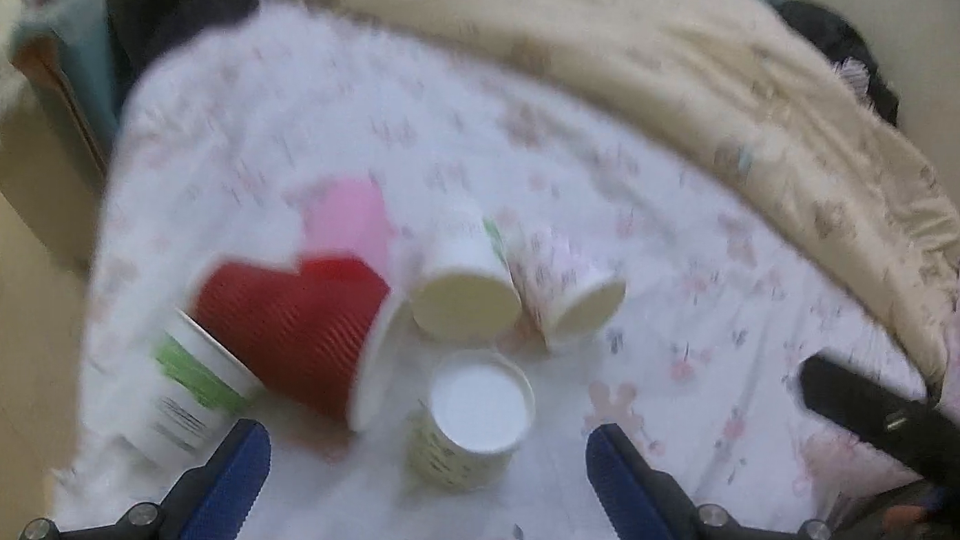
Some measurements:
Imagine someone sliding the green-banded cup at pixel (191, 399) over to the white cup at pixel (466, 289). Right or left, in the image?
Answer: right
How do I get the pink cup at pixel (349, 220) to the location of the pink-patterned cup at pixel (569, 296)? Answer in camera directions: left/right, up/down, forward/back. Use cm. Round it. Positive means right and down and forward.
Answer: (+14, +5, -3)
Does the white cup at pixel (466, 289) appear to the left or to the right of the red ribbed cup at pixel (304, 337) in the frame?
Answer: right
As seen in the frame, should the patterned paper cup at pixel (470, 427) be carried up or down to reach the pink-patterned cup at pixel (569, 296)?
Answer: up
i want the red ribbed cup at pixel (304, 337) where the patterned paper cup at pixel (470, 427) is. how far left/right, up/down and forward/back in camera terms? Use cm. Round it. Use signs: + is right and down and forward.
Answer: (+8, +4, -2)
